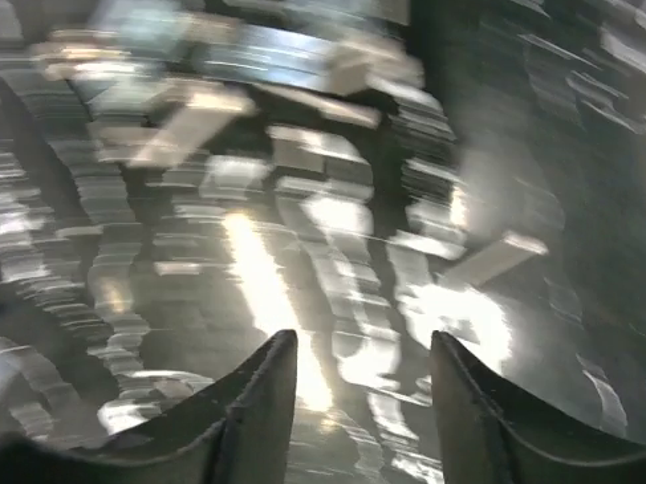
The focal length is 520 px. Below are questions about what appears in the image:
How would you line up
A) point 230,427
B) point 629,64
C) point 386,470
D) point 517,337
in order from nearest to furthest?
point 230,427 → point 629,64 → point 517,337 → point 386,470

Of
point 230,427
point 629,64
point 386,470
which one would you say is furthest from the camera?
point 386,470

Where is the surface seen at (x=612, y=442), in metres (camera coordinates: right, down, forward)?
(0.040, 0.028, 0.067)

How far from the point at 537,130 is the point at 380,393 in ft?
0.460

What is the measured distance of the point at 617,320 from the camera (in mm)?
224

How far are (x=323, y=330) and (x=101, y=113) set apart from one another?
136 mm

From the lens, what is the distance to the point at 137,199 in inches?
9.50

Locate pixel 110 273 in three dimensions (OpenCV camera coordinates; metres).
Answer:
(-0.099, 0.015, 0.253)

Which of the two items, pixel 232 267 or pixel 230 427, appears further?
pixel 232 267

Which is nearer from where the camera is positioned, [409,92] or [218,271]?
[409,92]

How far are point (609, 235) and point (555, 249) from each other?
0.078 feet

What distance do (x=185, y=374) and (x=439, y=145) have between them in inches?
6.48

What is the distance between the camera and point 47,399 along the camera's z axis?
0.276m

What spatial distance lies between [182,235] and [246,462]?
0.549 ft

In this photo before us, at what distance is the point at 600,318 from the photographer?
8.84 inches

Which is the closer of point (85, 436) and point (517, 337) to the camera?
point (517, 337)

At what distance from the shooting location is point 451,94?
0.692 feet

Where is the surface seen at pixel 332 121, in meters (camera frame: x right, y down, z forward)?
(0.004, -0.050, 0.220)

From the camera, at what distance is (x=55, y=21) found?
22.7 cm

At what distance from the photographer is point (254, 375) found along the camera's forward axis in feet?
0.357

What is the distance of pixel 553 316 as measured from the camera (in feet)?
0.747

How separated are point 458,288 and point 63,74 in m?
0.192

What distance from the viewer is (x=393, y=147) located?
0.220 m
